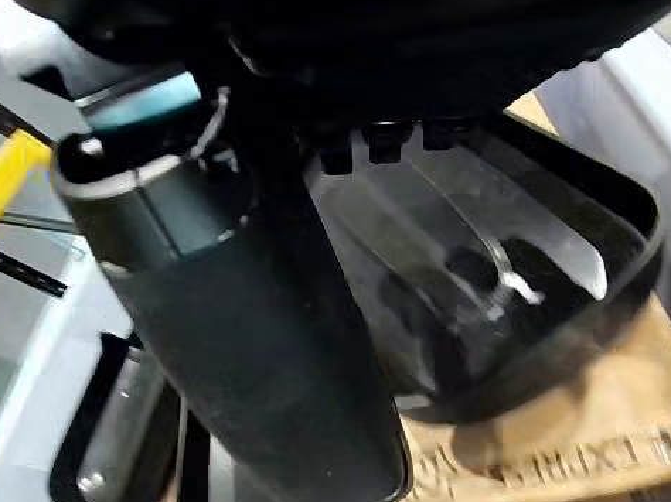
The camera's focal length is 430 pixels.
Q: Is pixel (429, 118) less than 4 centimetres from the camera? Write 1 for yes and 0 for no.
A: 0
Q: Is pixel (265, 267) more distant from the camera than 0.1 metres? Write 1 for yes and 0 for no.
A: 0
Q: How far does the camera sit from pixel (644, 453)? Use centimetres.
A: 15.4 centimetres
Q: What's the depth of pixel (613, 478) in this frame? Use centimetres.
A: 15.6 centimetres
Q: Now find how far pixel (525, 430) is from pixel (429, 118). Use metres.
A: 0.163 metres
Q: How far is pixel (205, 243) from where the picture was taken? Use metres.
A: 0.062 metres
